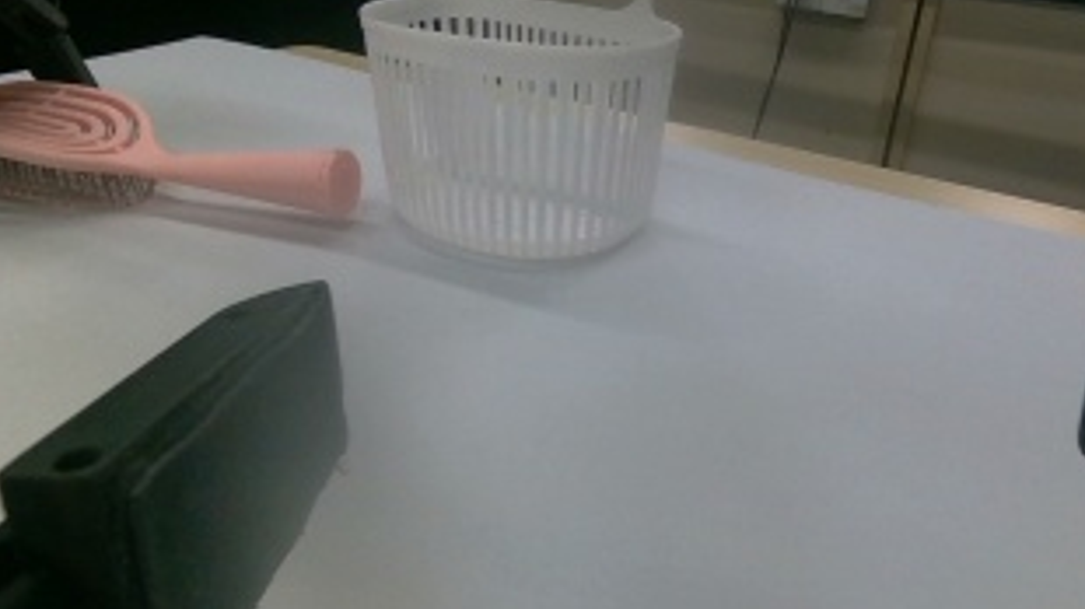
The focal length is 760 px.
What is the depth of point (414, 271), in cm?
31.8
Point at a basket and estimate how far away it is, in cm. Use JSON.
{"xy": [523, 82], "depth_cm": 28.9}
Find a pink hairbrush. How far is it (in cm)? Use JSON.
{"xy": [68, 127], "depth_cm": 34.9}
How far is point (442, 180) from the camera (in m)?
0.32
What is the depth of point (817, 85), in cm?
149.8
